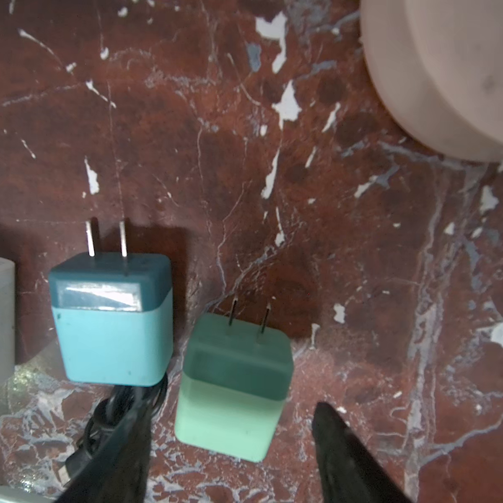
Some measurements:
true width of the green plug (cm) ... 4.0
